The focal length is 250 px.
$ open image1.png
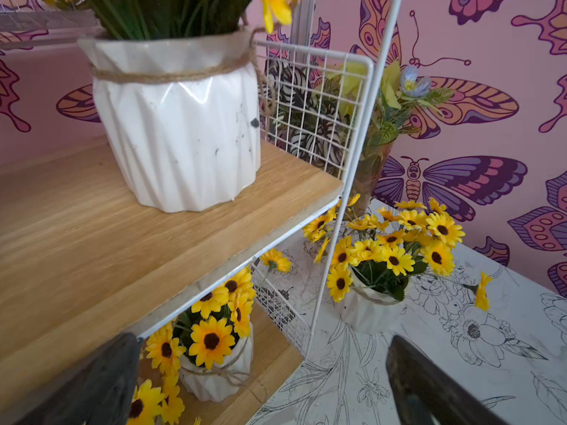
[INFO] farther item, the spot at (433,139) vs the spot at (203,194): the spot at (433,139)
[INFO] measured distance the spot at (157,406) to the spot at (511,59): 58.6 centimetres
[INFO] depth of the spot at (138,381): 17.8 centimetres
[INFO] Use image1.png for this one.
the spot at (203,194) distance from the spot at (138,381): 14.9 centimetres
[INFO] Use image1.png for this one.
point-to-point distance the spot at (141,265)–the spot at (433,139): 55.2 centimetres
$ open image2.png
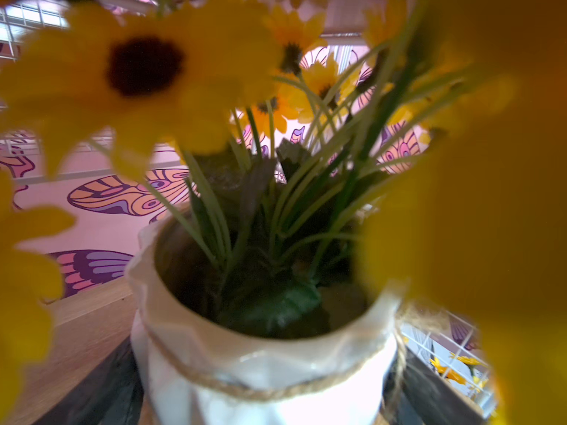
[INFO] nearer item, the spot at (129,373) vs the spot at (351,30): the spot at (129,373)
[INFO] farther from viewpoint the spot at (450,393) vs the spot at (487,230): the spot at (450,393)
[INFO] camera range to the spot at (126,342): 8.2 centimetres
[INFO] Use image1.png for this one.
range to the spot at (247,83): 12.4 centimetres
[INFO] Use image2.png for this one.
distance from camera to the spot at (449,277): 4.8 centimetres
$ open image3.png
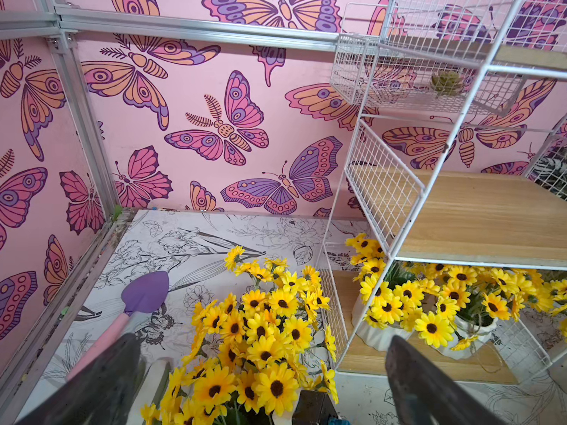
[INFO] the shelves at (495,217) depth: 33.5 centimetres
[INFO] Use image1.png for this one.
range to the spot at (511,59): 39.1 centimetres
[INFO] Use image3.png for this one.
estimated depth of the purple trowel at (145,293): 44.8 centimetres
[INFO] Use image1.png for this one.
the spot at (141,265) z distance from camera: 11.2 centimetres
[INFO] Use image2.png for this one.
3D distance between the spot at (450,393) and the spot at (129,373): 9.5 centimetres
